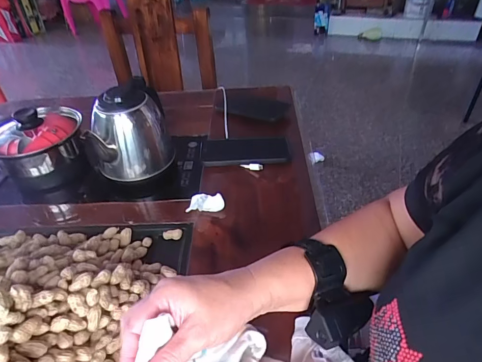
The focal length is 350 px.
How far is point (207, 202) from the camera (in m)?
0.525
